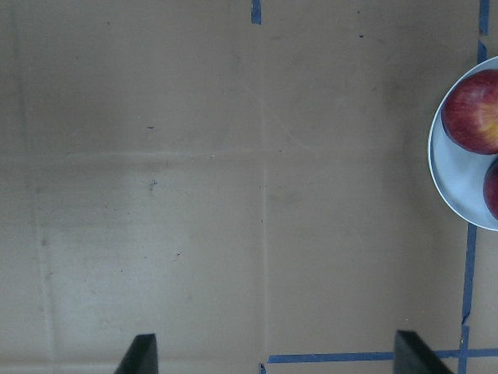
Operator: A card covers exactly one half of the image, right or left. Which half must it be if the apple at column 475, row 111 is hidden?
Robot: Right
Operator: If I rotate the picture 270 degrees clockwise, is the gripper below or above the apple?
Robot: Below
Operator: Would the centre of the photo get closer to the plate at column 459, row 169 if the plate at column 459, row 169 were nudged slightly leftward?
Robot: Yes
